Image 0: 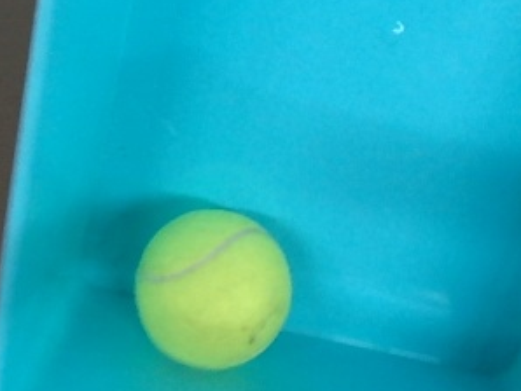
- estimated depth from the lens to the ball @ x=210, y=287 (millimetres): 269
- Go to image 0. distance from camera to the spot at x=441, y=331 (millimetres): 318
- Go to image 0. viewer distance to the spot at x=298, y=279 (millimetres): 309
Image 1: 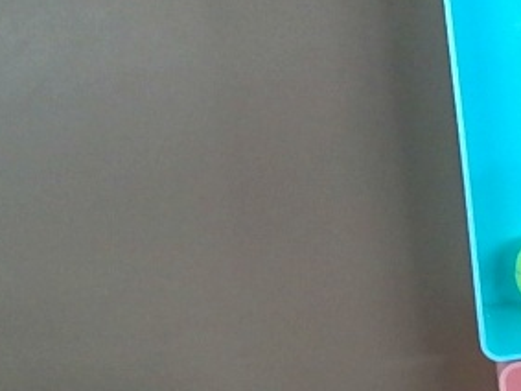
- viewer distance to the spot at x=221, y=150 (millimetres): 609
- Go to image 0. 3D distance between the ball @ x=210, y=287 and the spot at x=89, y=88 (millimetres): 91
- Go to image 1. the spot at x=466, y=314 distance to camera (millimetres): 590
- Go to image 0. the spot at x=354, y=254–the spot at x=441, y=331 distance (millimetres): 57
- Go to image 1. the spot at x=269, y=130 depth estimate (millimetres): 600
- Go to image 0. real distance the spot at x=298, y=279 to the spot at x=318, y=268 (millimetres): 11
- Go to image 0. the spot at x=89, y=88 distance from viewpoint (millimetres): 244
